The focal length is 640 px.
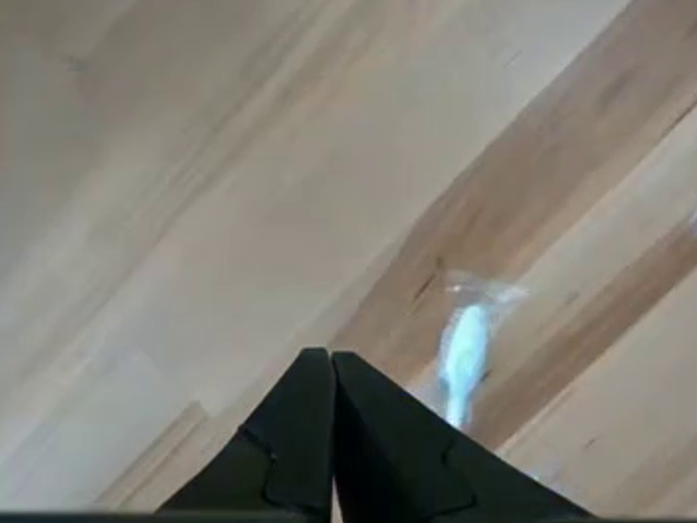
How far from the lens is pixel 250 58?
0.240 m

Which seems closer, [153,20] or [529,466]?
[153,20]

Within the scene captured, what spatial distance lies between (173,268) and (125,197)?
0.109 feet

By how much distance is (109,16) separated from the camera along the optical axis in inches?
9.26

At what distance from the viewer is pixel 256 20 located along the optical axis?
0.239m

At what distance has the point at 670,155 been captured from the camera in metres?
0.253

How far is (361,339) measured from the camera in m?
0.253

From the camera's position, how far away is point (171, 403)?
251 millimetres

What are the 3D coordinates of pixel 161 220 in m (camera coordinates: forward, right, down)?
(0.244, -0.073, -0.016)

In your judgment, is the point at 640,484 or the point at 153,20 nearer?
the point at 153,20

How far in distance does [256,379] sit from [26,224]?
11.0 centimetres

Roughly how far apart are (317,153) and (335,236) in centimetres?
3.2

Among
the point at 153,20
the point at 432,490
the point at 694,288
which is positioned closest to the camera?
the point at 432,490

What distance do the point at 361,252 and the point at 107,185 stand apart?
0.102 meters

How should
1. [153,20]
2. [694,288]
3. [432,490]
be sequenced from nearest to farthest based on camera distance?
[432,490] → [153,20] → [694,288]

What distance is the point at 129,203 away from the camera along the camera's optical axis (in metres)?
0.243

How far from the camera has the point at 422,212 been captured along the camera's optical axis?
0.820 feet

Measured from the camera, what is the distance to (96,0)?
9.22 inches

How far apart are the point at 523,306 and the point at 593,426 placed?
0.056m

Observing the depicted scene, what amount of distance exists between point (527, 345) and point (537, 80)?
0.100 meters

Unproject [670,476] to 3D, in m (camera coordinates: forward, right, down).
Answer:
(0.265, 0.125, 0.084)

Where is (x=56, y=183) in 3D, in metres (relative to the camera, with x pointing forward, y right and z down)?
(0.240, -0.115, -0.031)
